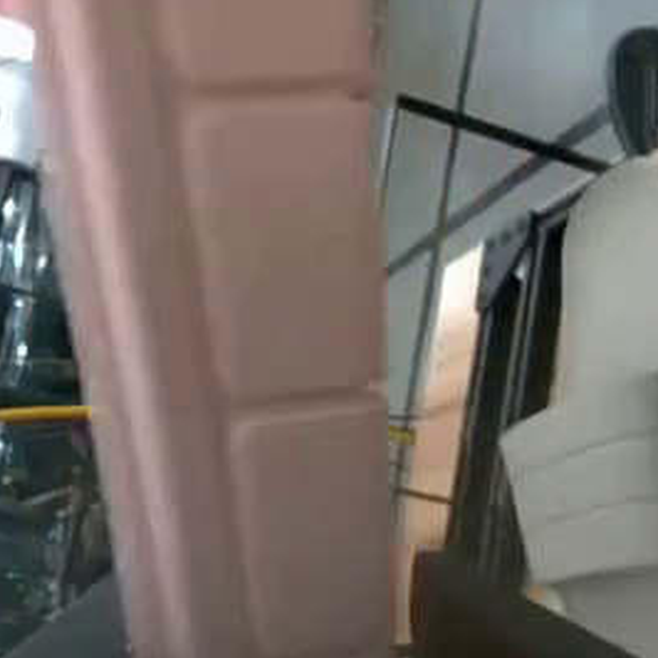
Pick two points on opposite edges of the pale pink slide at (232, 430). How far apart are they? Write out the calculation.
Actual size ~ 2.5 cm
Endpoints: (98, 437), (385, 423)
Apparent size = sqrt((385 - 98)**2 + (437 - 423)**2) = 287 px
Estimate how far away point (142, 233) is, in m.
0.063
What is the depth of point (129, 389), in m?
0.067
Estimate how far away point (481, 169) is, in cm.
261.4
